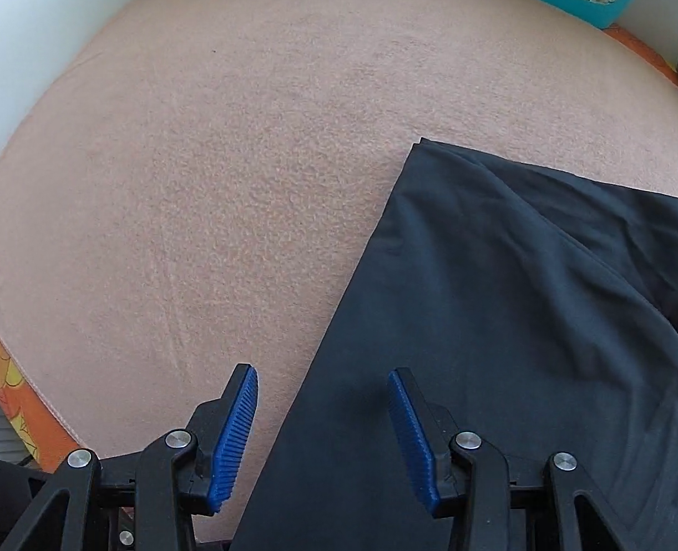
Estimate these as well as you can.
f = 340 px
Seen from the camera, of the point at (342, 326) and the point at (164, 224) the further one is the point at (164, 224).
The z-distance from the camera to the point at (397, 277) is 14.0 centimeters.
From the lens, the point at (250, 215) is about 17.3 centimeters away.
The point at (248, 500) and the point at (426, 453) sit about 9.3 centimeters from each other.
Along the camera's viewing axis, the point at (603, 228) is 13.7 centimeters out.
